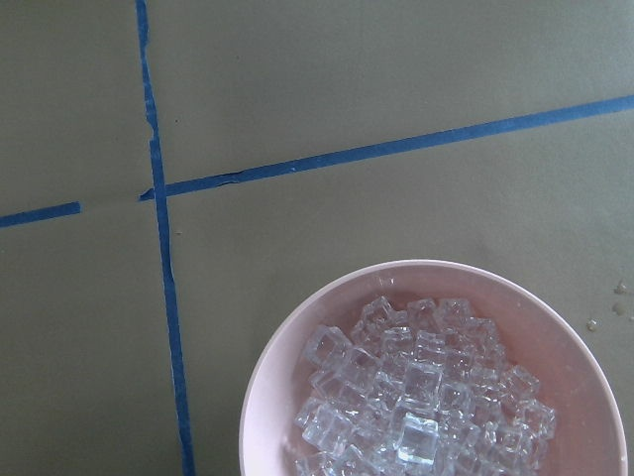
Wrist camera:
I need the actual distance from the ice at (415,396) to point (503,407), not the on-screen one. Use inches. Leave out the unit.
2.2
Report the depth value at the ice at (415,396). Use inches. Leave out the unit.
11.8
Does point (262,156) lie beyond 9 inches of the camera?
Yes
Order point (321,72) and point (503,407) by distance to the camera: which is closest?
point (503,407)
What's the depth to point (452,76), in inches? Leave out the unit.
14.3
